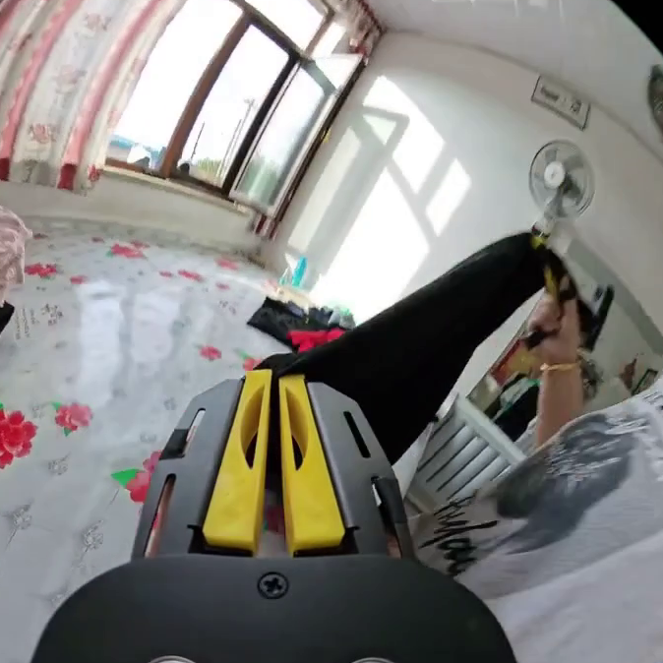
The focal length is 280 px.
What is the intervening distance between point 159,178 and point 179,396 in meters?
2.12

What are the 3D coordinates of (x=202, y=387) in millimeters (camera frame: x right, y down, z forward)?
(-393, 164, 767)

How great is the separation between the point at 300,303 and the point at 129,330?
141.5 cm

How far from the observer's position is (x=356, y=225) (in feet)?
7.91

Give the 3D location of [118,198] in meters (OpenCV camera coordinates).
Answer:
(-1.465, -1.042, 1.499)

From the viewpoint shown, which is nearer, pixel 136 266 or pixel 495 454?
pixel 136 266

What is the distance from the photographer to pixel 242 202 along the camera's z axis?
244.6 cm

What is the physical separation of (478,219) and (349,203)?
1106mm

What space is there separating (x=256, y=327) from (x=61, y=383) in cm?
96.3

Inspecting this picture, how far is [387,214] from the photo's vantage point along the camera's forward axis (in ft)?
7.51

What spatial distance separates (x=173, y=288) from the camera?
127.0cm

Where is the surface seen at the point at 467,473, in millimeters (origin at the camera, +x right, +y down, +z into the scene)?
(1123, 1056, 1878)

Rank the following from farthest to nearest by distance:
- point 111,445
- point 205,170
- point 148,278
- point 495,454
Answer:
point 205,170 > point 495,454 > point 148,278 > point 111,445

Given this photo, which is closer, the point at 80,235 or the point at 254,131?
the point at 80,235

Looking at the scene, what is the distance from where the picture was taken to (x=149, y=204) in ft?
5.65

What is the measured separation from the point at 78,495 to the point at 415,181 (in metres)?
2.70

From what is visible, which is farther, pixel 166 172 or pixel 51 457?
pixel 166 172

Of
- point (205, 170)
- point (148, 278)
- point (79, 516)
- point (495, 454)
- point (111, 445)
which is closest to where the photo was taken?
point (79, 516)

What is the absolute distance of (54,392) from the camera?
426 mm

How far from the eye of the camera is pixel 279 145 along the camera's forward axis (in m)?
2.46

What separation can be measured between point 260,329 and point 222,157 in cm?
203.3

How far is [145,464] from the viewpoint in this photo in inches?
17.35

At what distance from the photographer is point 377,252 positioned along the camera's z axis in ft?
7.70
